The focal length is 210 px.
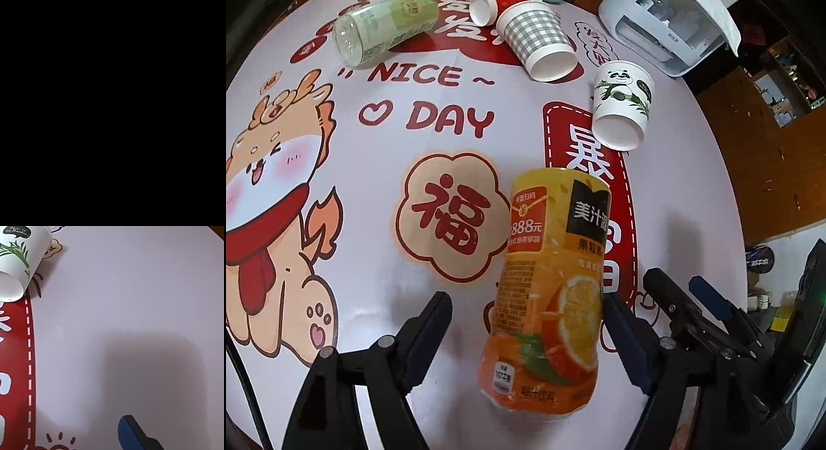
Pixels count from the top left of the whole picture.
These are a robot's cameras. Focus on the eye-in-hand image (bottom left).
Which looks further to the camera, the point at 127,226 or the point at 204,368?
the point at 127,226

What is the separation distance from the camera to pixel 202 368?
194 mm

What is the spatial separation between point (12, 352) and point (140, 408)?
0.395 ft

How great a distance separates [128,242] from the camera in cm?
29.9

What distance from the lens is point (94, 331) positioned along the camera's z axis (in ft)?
0.628

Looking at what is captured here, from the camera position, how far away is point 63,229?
29.9 centimetres

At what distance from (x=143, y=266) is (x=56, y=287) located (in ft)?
0.406

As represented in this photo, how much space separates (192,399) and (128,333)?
87mm

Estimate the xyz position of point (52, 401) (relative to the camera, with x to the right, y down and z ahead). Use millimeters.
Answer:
(-45, 49, 148)

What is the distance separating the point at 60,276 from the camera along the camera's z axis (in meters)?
0.228

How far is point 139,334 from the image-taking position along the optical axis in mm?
200

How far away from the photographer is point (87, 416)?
147 millimetres

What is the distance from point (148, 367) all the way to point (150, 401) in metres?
0.032

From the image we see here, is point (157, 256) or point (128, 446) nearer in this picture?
point (128, 446)

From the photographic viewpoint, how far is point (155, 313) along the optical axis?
0.721ft

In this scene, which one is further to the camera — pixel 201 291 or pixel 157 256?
pixel 157 256

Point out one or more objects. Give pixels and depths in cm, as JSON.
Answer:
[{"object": "round table", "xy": [169, 300], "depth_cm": 23.7}, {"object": "panda cup", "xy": [13, 258], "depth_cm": 16.1}]

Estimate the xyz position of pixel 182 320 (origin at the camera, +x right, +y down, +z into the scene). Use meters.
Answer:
(0.081, -0.021, 0.223)
